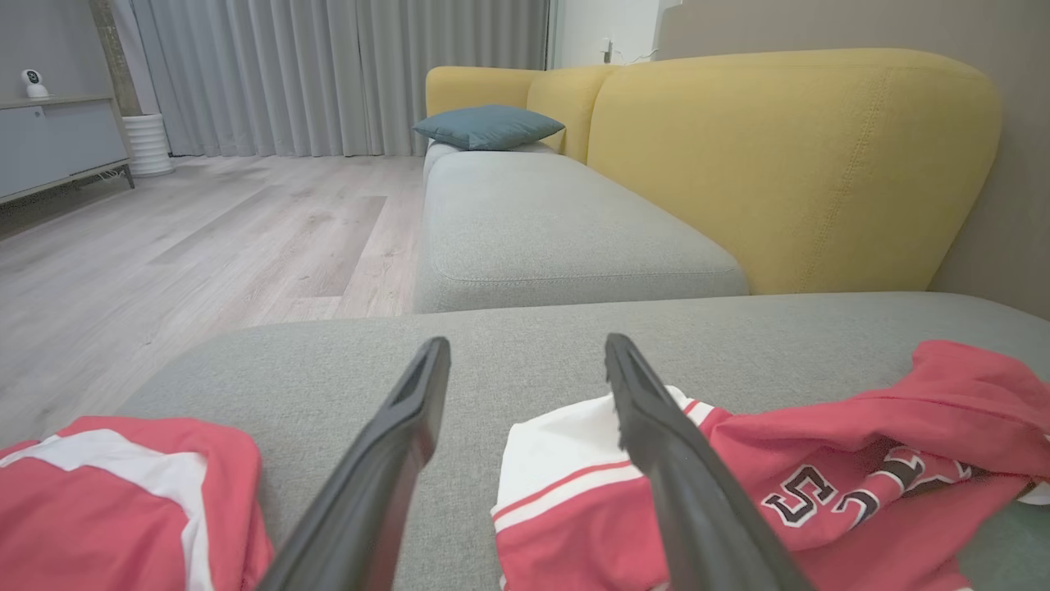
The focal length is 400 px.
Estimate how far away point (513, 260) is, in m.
0.620
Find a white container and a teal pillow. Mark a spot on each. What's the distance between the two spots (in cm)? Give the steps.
White container: at (151, 162), depth ≈ 244.1 cm
Teal pillow: at (494, 125), depth ≈ 158.1 cm
Gap in the image plane ≈ 226.7 cm
Depth gap = 244.1 - 158.1 = 86.0 cm
Distance = √(gap in the image plane² + depth gap²) = √(226.7² + 86.0²) = 242.5 cm
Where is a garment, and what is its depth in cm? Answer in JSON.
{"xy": [840, 465], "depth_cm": 22.8}
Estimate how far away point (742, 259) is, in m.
0.748
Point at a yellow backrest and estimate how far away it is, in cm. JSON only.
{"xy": [814, 153], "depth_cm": 60.0}
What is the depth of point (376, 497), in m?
0.063
